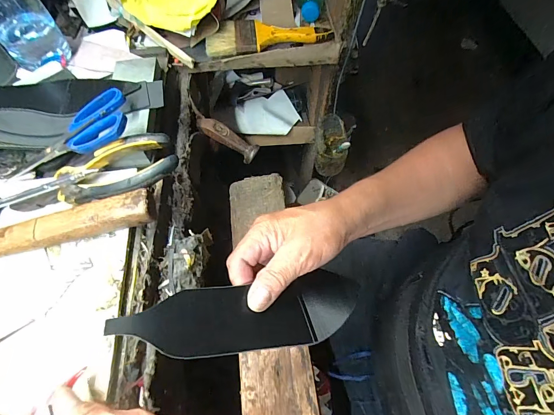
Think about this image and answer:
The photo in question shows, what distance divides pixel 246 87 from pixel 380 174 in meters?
0.513

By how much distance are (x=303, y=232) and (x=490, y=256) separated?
6.19 inches

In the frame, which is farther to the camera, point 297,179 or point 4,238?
point 297,179

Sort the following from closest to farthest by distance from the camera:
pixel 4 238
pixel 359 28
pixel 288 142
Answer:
pixel 4 238
pixel 359 28
pixel 288 142

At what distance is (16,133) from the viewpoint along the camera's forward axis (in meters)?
0.380

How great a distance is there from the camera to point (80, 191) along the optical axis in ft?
1.146

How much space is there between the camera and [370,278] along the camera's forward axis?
18.66 inches

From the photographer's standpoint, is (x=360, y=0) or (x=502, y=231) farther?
(x=360, y=0)

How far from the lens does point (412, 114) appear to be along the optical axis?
1237mm

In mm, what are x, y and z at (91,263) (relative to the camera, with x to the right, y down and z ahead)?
(-190, 57, 331)

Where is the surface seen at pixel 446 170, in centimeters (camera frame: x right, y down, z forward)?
(18.9, -4.2, 36.3)

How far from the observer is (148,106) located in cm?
41.1

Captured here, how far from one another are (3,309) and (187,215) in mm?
200

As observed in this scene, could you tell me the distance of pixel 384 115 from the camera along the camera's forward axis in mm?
1173

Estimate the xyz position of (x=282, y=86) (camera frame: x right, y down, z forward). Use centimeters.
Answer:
(1.4, -30.2, 79.4)

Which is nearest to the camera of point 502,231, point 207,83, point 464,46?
point 502,231

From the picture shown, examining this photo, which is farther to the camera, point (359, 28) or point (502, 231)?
point (359, 28)

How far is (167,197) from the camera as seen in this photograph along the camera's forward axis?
15.95 inches

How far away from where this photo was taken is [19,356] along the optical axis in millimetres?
293

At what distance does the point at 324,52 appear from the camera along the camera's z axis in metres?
0.535

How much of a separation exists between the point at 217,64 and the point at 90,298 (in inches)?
15.63

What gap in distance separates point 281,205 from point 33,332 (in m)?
0.336
